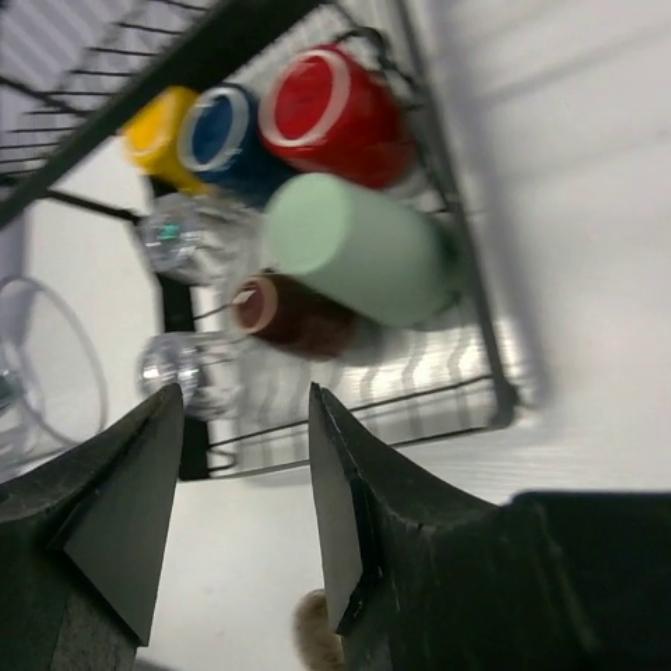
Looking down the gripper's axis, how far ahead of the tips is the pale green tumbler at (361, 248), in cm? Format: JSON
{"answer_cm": 15.2}
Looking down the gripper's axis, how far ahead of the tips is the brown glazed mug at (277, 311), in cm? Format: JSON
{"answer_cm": 17.2}
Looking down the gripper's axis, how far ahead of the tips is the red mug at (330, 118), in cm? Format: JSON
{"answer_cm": 26.4}
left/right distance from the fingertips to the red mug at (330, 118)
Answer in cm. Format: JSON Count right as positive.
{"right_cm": 4.8}
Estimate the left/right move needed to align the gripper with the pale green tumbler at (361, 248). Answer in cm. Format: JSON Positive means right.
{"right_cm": 5.9}
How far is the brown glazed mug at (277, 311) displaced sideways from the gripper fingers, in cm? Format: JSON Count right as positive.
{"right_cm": 1.4}
